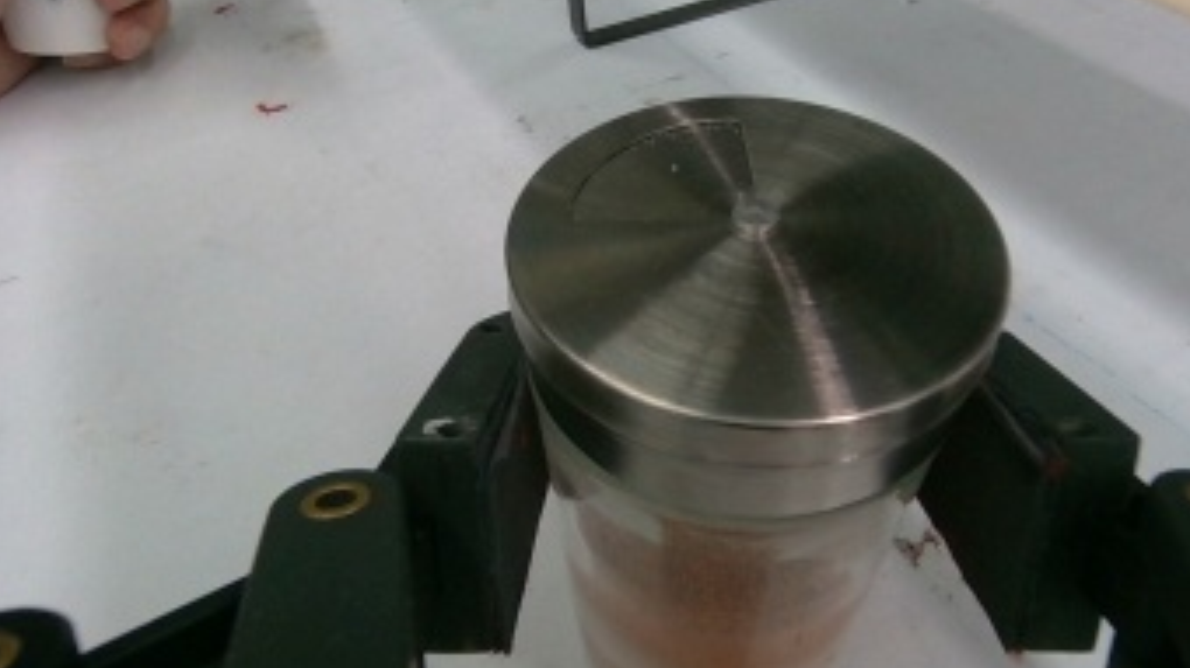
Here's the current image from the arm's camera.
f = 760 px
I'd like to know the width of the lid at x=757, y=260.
I'd say 38 millimeters.
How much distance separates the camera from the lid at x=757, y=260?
That's 61 millimeters.
